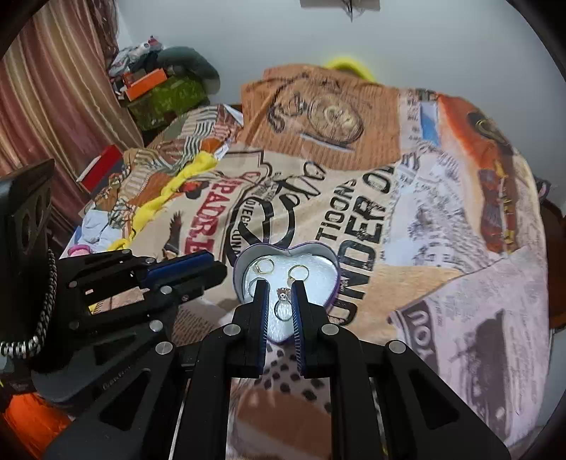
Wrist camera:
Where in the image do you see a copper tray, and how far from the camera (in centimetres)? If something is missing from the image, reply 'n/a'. n/a
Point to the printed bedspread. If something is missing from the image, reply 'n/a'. x=406, y=230
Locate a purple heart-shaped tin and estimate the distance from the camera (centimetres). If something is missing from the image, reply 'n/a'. x=334, y=279, 18 cm
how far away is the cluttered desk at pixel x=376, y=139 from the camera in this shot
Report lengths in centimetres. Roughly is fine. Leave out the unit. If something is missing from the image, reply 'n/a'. n/a
